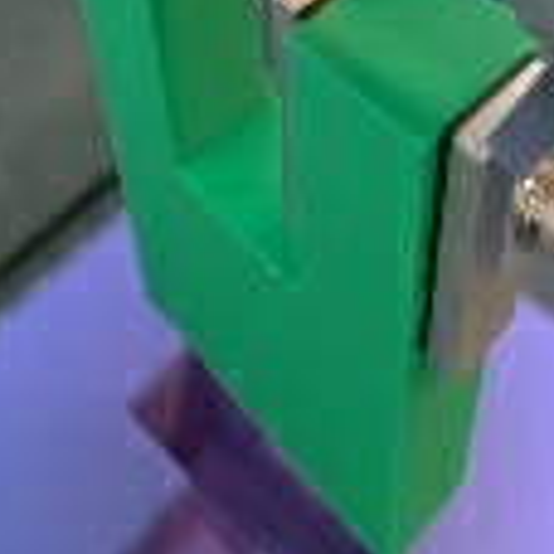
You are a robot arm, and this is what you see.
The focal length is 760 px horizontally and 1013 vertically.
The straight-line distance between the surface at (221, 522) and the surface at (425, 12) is 188 millimeters.
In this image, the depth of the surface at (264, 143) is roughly 193 millimeters.
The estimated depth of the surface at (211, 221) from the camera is 184 millimeters.
